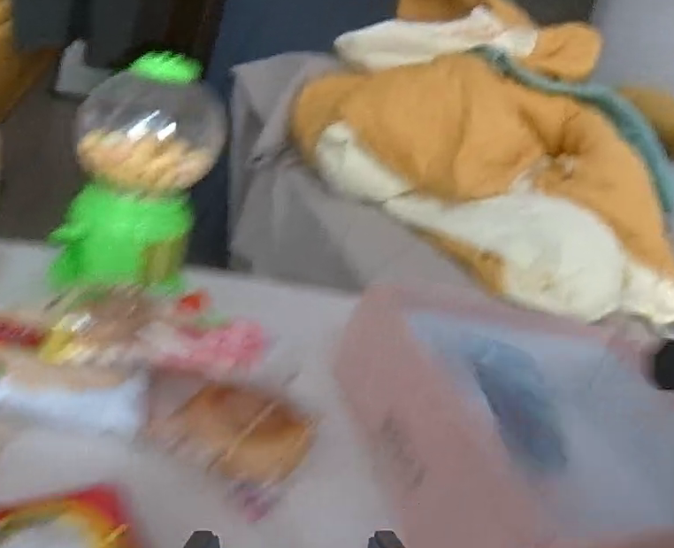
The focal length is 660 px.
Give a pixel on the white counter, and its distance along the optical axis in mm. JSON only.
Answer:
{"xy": [331, 510], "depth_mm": 273}

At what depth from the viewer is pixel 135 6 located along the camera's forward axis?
1.296 m

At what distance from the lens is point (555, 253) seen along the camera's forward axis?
87.6 centimetres

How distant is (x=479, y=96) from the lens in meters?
1.069

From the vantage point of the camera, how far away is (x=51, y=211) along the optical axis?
190.9 cm

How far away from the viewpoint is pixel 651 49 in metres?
1.544

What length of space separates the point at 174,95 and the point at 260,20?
123.8cm

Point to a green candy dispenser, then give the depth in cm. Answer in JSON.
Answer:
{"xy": [135, 192], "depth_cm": 36.9}

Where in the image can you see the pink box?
(555, 440)

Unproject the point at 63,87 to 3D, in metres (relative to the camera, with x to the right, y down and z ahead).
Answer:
(-1.525, -1.117, 3.464)

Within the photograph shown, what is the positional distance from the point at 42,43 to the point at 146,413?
3.866 feet

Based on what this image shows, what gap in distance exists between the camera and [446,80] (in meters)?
1.093

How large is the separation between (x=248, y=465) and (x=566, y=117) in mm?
1112

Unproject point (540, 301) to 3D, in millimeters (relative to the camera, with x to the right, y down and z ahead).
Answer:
(270, 30, 851)

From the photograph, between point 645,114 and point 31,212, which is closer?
point 645,114

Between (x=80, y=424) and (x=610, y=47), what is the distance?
5.935 ft

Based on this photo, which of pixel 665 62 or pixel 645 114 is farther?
pixel 665 62

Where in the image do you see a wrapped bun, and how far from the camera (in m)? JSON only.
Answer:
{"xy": [241, 436], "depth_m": 0.273}

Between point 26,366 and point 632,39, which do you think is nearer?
point 26,366

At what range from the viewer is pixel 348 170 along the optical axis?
3.653ft

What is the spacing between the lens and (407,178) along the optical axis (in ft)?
3.533
